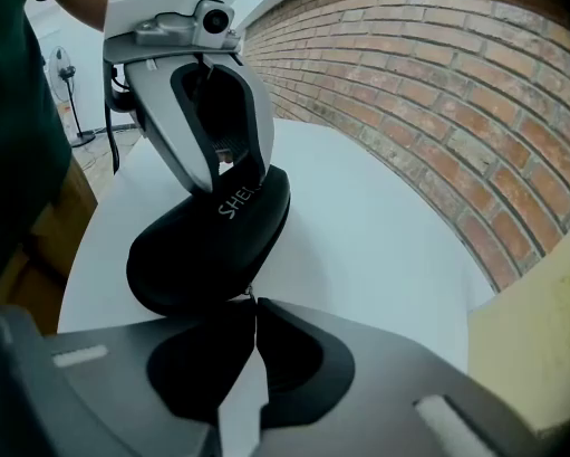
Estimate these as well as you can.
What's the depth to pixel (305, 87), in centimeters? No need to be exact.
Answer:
Approx. 69 cm.
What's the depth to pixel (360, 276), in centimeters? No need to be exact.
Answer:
Approx. 17 cm.
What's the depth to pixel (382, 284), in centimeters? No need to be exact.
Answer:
Approx. 16 cm.
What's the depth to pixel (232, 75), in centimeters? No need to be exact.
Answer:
Approx. 9 cm.
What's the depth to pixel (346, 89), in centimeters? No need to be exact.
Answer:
Approx. 49 cm.
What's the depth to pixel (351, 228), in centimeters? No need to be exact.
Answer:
Approx. 21 cm.
